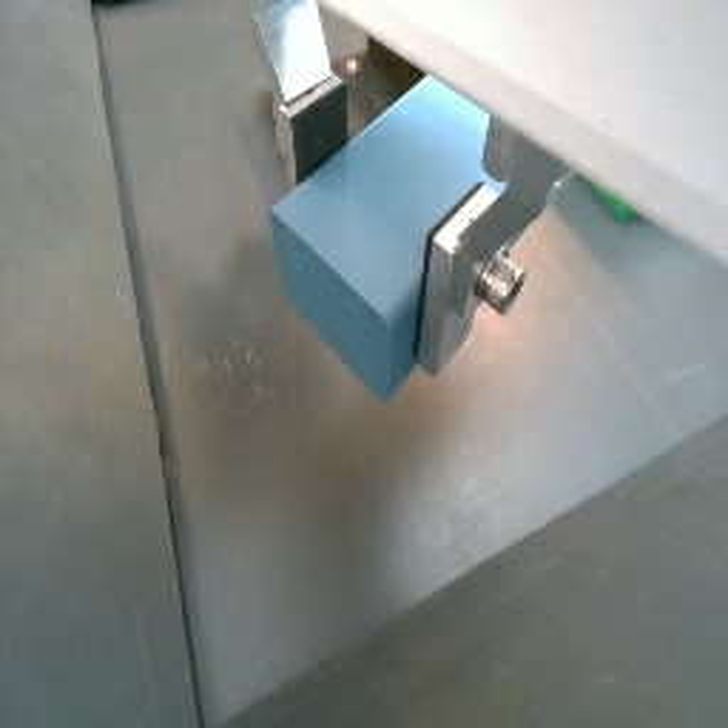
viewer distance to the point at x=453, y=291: 10.9 cm
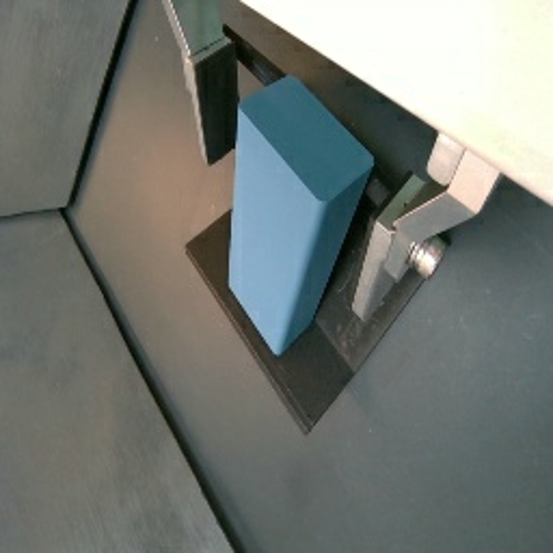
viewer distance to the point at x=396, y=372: 19.6 cm
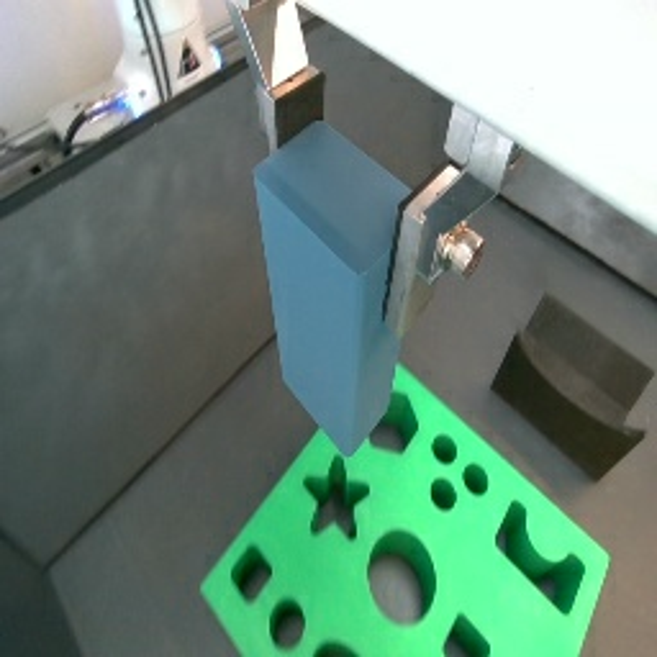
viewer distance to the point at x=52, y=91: 70.3 cm
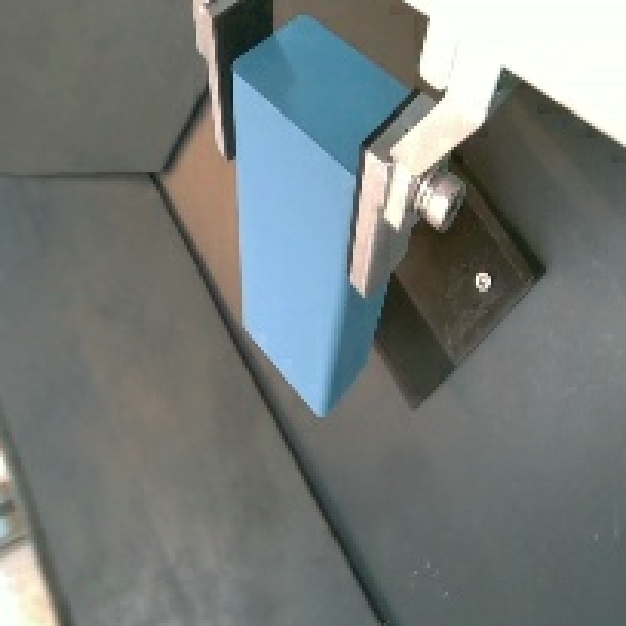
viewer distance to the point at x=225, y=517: 39.7 cm
